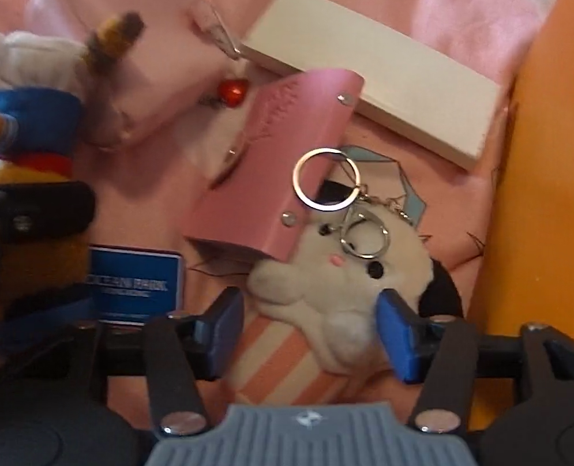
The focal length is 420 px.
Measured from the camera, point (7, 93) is 0.120 meters away.
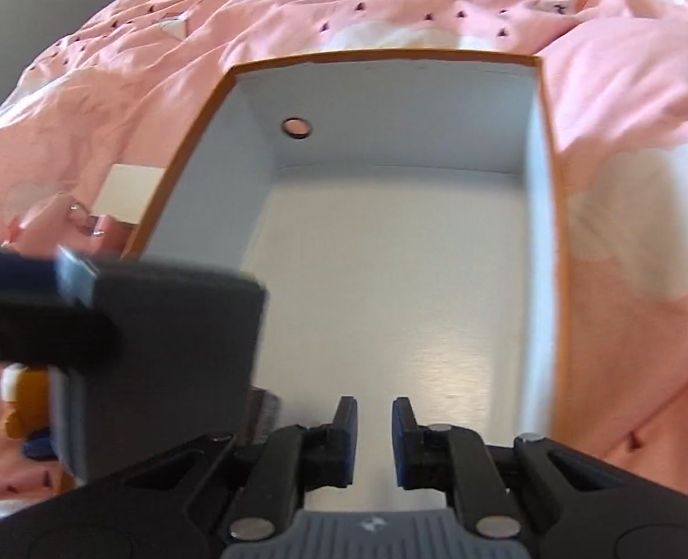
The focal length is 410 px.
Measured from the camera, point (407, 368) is 0.250 meters away.
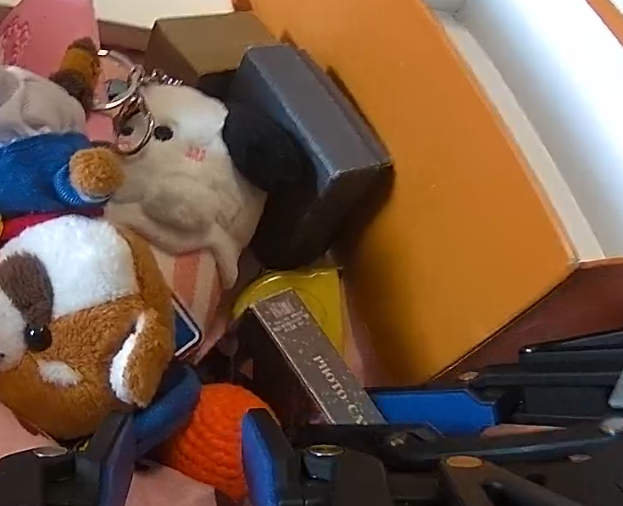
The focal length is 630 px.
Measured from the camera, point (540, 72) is 0.423 meters away.
